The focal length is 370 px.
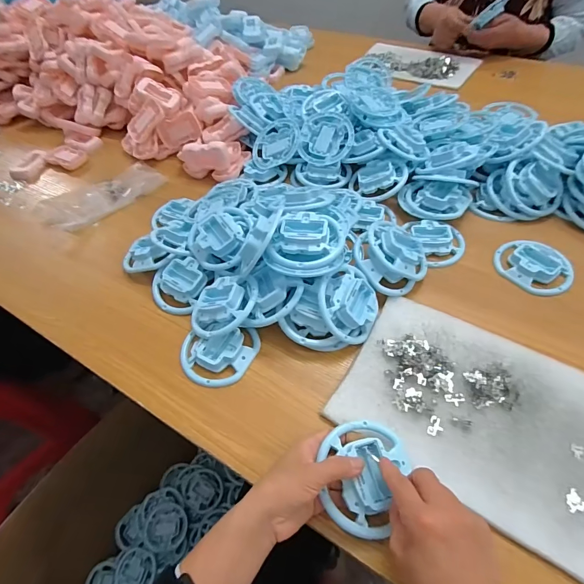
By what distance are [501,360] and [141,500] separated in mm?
933

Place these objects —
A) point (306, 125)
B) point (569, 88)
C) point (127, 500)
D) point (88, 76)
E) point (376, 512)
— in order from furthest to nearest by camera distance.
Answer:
1. point (569, 88)
2. point (127, 500)
3. point (88, 76)
4. point (306, 125)
5. point (376, 512)

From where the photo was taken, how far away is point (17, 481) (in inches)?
38.66

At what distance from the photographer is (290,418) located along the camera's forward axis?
1.415 ft

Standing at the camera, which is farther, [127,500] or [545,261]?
[127,500]

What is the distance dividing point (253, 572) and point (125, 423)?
0.661 m

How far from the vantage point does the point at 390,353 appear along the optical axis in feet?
1.493

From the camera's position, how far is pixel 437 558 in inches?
10.41

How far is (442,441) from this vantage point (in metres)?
0.394

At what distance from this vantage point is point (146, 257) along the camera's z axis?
0.561 metres

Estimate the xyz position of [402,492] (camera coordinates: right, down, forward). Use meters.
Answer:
(0.090, 0.164, 0.301)

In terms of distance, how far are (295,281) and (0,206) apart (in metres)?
0.634

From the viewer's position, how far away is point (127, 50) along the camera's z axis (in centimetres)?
83.9

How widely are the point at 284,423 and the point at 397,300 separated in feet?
0.740

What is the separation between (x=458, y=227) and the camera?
0.598 m

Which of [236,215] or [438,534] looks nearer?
[438,534]

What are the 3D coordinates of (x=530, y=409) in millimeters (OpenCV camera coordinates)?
(265, 130, 408)

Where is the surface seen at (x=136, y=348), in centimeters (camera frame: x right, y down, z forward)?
(-21.1, 7.7, 49.7)

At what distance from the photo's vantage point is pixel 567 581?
0.321 m

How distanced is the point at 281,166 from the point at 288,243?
0.303 meters

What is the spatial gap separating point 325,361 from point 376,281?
131 mm

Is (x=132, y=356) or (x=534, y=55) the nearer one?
(x=132, y=356)

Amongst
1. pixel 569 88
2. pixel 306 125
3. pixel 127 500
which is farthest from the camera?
pixel 569 88
